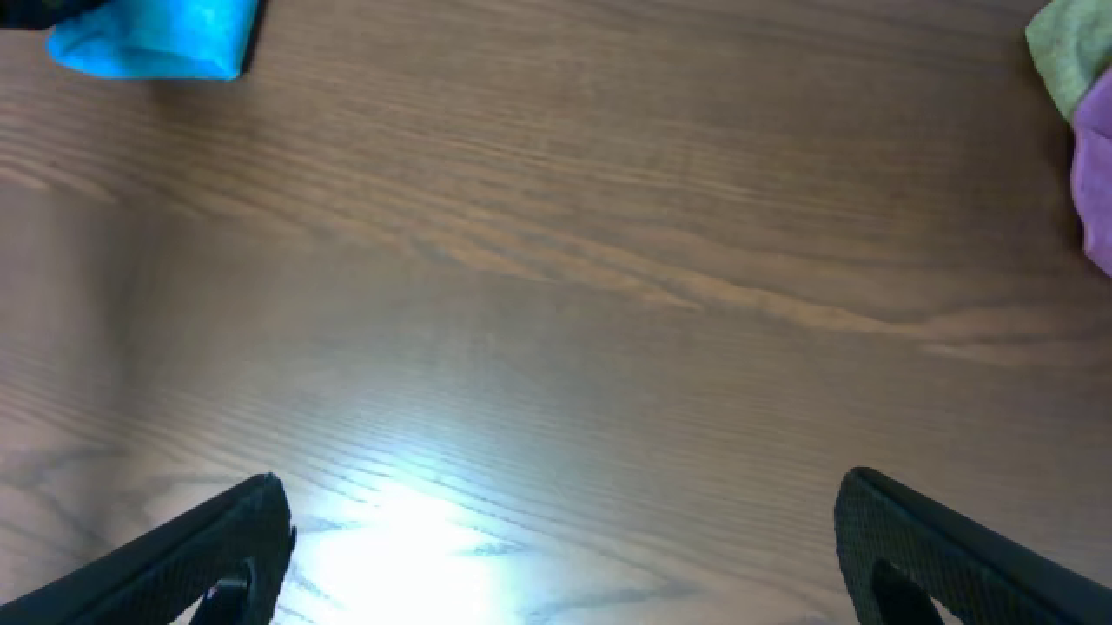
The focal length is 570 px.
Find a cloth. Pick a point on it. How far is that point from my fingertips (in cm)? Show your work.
Where the fingertips would meet: at (549, 517), depth: about 9.5 cm
Cloth: at (136, 37), depth: about 41.0 cm
Ahead = object depth - fingertip depth = 41.0 - 9.5 = 31.5 cm
Right of the fingertips: about -30.4 cm
Down from the fingertips: about -23.5 cm
Straight-line distance = sqrt(ahead^2 + right^2 + down^2) = sqrt(31.5^2 + (-30.4)^2 + (-23.5)^2) = 49.7 cm
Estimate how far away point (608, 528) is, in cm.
37.3
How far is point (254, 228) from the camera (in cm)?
42.1
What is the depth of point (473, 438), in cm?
38.8
